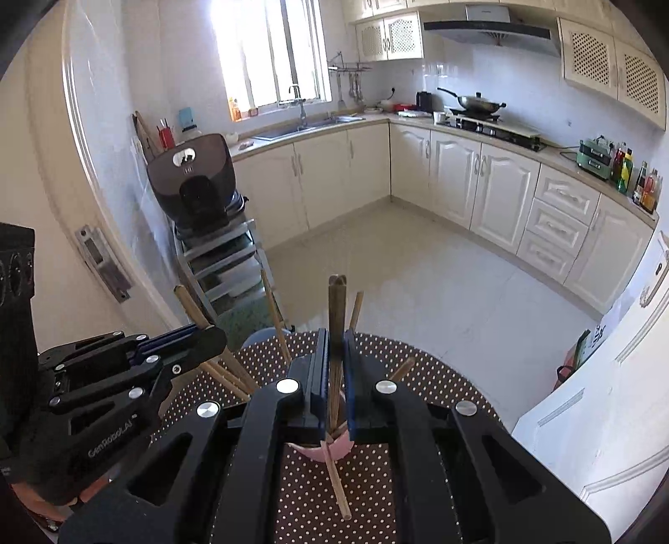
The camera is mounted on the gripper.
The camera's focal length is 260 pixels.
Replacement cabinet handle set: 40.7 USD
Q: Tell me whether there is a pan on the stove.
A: Yes, a pan with a dark handle is sitting on the stove.
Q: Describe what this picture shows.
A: A black gripper is held over a round dotted table with wooden sticks in a pink container, in a kitchen with white cabinets, a sink and a stove.
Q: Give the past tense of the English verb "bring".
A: The past tense of "bring" is "brought".
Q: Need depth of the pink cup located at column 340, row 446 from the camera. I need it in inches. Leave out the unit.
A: 9.2
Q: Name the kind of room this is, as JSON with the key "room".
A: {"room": "kitchen"}
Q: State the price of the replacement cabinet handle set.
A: The replacement cabinet handle set costs 40.7 USD.
